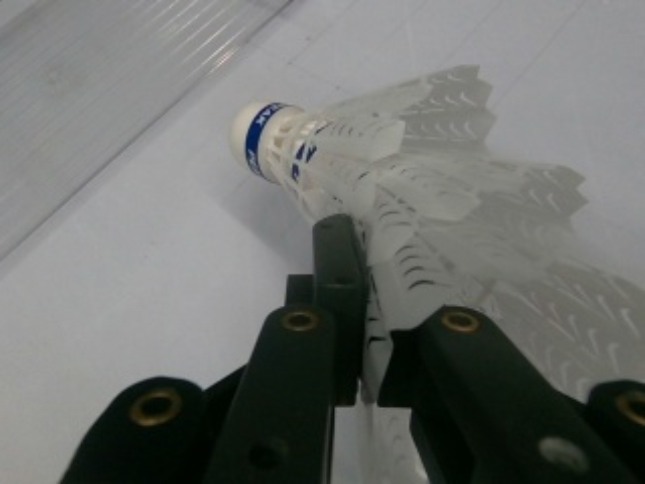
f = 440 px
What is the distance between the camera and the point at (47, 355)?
Its depth is about 15.8 cm.

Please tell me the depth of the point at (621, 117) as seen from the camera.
The depth is 15.8 cm.

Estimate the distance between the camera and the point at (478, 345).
6.7 cm, roughly.

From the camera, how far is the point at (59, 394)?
Maybe 15.1 cm.

